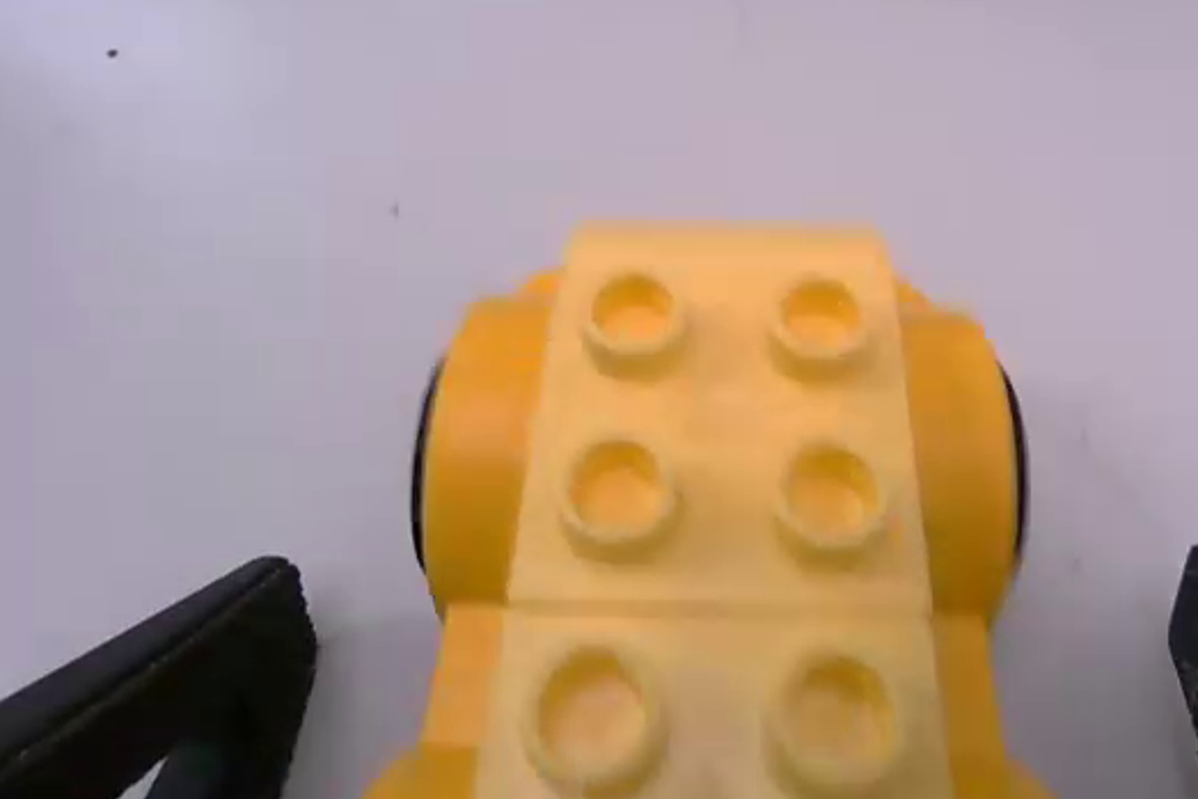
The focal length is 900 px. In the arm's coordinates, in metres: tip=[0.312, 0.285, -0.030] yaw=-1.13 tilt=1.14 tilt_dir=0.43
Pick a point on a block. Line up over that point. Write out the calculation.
Block: at (720, 465)
Going straight down, the gripper lands at: (737, 605)
Error right in the picture ≈ -0.003 m
Error up in the picture ≈ 0.001 m
Picture right, in the arm's axes = (cos(yaw), sin(yaw)) = (cos(-1.13), sin(-1.13)) = (0.427, -0.904)
Picture up, in the arm's axes = (-sin(yaw), cos(yaw)) = (0.904, 0.427)
Move = error right * picture right + error up * picture up = -0.003 * (0.427, -0.904) + 0.001 * (0.904, 0.427) = (0.000, 0.003) m
Target = tip + move = (0.312, 0.285) + (0.000, 0.003) = (0.312, 0.288) m
Length of the move = sqrt(0.000^2 + 0.003^2) = 0.003 m
Lined up before the move (within 0.02 m)? 0.003 < 0.02, so yes
